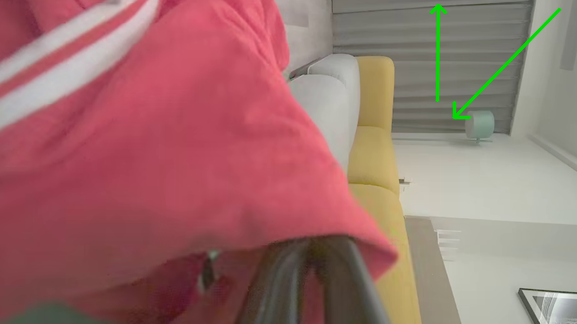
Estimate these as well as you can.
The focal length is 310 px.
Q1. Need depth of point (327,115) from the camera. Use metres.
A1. 0.98

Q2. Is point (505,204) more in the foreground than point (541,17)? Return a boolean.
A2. True

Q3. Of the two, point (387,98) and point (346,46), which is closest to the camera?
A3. point (387,98)

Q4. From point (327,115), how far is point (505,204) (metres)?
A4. 1.79

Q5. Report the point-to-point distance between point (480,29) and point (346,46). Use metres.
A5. 1.41

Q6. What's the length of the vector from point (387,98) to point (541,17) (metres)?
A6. 1.79

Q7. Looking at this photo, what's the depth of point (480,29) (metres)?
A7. 3.08

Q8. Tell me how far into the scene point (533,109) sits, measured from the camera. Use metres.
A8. 3.10

